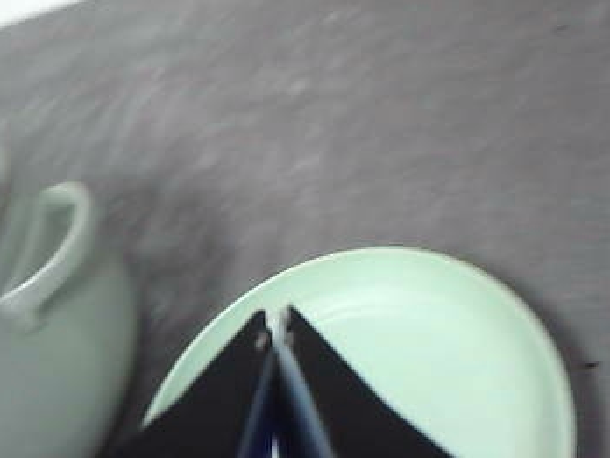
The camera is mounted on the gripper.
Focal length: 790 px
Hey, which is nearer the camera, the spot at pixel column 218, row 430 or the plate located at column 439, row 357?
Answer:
spot at pixel column 218, row 430
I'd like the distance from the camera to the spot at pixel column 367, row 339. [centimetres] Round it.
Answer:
40
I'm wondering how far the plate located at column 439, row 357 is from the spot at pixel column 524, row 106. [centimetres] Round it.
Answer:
17
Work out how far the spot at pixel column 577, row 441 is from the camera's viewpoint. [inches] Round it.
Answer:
13
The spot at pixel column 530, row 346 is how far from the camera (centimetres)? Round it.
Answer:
34
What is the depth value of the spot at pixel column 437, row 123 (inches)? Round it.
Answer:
19
